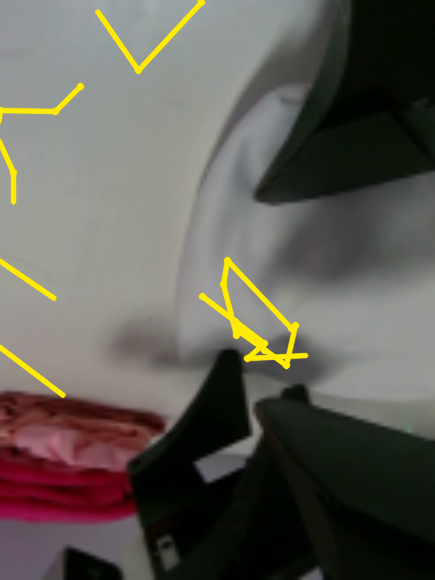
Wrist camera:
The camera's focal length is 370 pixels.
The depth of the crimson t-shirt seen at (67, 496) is 15.8 in.
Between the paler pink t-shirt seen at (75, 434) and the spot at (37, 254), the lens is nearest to the spot at (37, 254).
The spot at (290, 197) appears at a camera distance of 5.6 in.
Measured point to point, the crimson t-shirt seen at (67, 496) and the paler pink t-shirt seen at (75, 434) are 2.6 in apart.
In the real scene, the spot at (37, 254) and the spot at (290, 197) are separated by 5.3 in, point to point.
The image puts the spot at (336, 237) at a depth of 6.6 in.
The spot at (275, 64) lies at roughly 4.3 in from the camera.
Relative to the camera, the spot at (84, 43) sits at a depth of 4.1 in.
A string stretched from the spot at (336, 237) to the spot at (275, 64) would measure 3.3 in.
